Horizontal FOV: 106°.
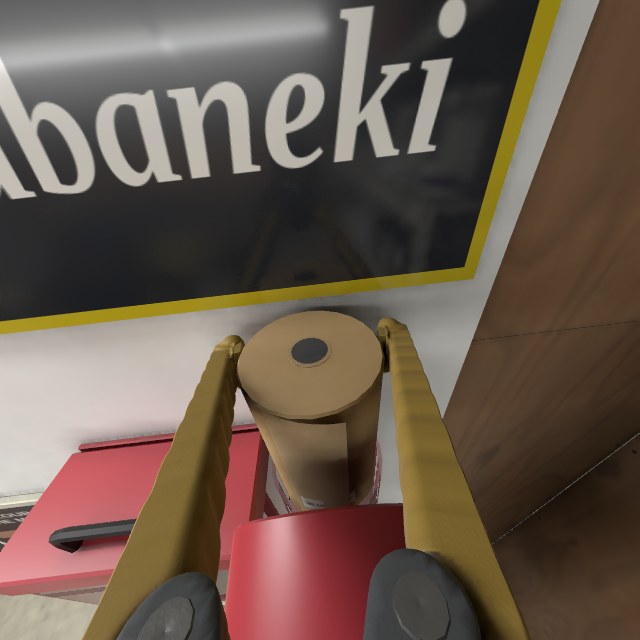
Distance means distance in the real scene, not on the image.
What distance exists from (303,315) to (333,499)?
0.160 m

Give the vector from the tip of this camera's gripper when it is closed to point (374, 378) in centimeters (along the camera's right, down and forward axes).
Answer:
(4.3, 1.2, -7.7)

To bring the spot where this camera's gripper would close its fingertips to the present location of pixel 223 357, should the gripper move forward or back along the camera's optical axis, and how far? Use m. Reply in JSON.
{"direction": "back", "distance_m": 0.042}

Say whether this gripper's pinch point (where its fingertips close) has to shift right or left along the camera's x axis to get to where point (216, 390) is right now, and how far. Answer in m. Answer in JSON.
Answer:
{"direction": "left", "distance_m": 0.052}

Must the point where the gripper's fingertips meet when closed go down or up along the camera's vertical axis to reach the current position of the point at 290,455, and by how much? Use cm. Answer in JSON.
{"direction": "down", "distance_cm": 7.0}

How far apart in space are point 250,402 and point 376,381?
3.20 inches

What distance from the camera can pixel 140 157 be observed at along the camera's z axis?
15.6 cm

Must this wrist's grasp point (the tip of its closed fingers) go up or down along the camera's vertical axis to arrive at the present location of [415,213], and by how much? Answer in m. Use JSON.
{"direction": "up", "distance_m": 0.110}

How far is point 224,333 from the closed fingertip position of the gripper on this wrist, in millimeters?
96

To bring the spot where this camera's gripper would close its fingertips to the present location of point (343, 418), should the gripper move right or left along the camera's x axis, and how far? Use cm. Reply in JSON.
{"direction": "right", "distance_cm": 2.2}

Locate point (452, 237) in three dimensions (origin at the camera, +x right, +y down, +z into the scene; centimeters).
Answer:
(11.2, -7.0, 20.3)

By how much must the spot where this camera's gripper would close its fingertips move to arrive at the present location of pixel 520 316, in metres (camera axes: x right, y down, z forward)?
(0.248, -0.030, 0.055)

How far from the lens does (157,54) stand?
0.131 meters

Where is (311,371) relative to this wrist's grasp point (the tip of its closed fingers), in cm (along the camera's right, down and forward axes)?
(0.2, 1.0, -6.7)

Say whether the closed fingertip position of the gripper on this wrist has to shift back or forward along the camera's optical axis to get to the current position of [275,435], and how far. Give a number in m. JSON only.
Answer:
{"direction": "back", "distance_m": 0.073}

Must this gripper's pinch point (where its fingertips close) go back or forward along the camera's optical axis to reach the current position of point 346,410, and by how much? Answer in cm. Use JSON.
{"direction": "back", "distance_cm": 9.0}

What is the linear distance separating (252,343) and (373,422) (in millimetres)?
113

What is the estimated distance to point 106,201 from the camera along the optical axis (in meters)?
0.169

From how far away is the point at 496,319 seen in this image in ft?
0.944

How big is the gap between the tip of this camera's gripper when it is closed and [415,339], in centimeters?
12.7
